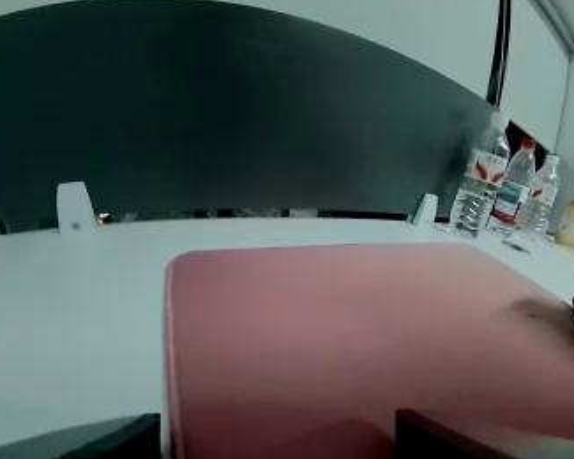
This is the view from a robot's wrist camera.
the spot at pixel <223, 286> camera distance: 19.9 centimetres
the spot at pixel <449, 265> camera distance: 29.9 centimetres
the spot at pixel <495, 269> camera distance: 31.2 centimetres
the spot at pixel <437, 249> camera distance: 34.9 centimetres
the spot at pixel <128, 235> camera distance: 27.7 centimetres
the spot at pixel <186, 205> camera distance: 32.6 centimetres
